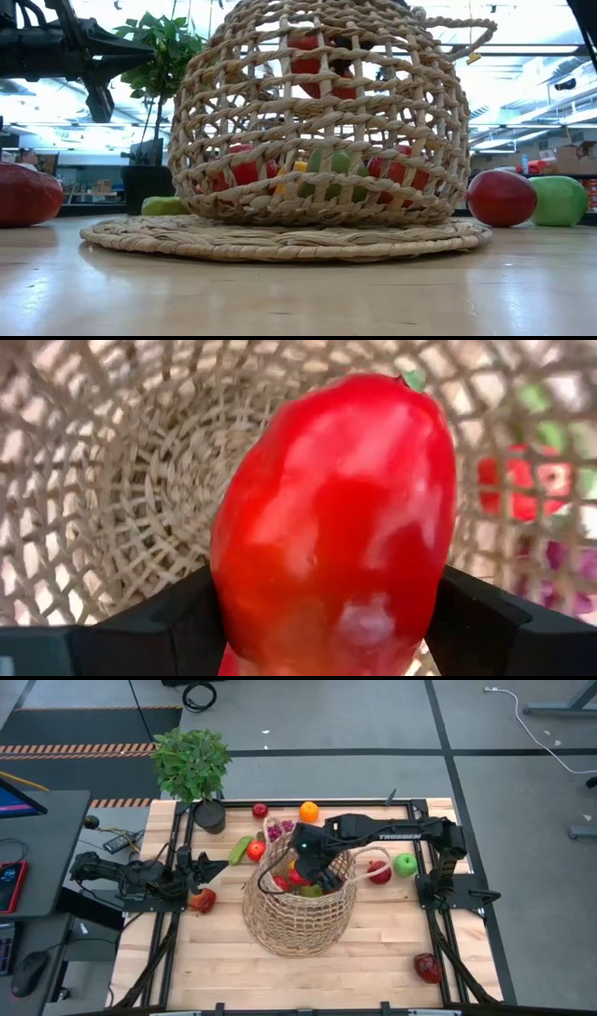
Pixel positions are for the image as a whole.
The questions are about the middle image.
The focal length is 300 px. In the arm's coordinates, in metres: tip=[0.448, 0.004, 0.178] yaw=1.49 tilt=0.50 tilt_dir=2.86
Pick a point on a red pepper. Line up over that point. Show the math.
Red pepper: at (337, 517)
Where the gripper would land: (324, 560)
Offset right in the image ≈ -0.007 m, after correcting for the viewing angle (in raw pixels, the point is right of the landing spot)
Offset up in the image ≈ 0.010 m
Image right, in the arm's axes = (cos(yaw), sin(yaw)) = (cos(1.49), sin(1.49)) = (0.081, 0.997)
Image up, in the arm's axes = (-sin(yaw), cos(yaw)) = (-0.997, 0.081)
Move = offset right * image right + offset up * image up = -0.007 * (0.081, 0.997) + 0.010 * (-0.997, 0.081) = (-0.011, -0.006) m
Goal = tip + move = (0.448, 0.004) + (-0.011, -0.006) = (0.437, -0.002) m
Length of the move = sqrt((-0.011)^2 + (-0.006)^2) = 0.013 m
Lined up already (within 0.02 m)? 0.013 < 0.02, so yes
